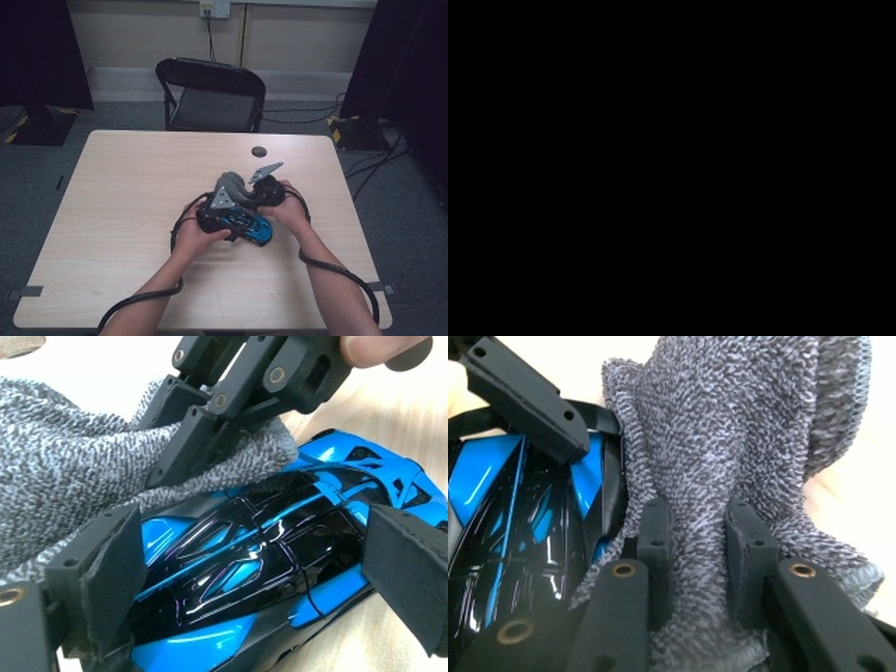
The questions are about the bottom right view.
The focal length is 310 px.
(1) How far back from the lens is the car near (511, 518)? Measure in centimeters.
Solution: 9.3
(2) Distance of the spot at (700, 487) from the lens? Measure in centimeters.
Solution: 8.2
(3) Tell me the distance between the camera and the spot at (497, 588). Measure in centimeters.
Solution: 8.0
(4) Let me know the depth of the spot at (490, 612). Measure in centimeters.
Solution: 7.5
